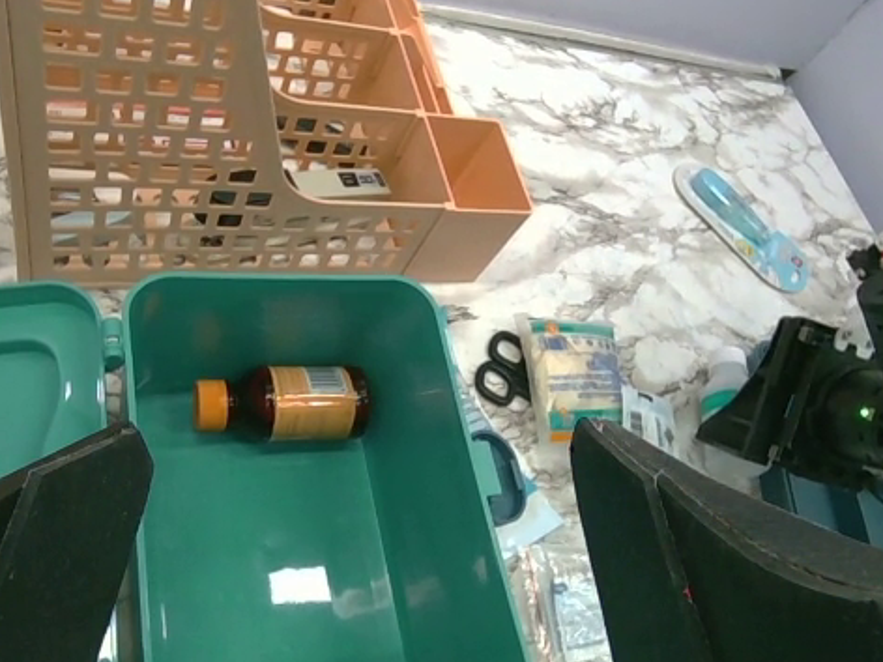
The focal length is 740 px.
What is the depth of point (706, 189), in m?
0.724
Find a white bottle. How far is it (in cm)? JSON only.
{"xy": [726, 363], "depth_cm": 61.5}
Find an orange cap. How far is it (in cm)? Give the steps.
Position in the image: (210, 389)
Endpoints: (212, 380), (212, 431)
Apparent span = 431 − 380 = 51 px
Real span ≈ 2.8 cm
Depth = focal length × real span ÷ apparent span = 740 × 2.8 ÷ 51 = 40.6 cm
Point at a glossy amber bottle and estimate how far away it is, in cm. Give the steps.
Position in the image: (281, 401)
Endpoints: (195, 402), (369, 402)
Apparent span = 369 − 195 = 174 px
Real span ≈ 9.9 cm
Depth = focal length × real span ÷ apparent span = 740 × 9.9 ÷ 174 = 42.1 cm
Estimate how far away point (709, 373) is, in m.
0.614
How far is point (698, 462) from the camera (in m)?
0.563
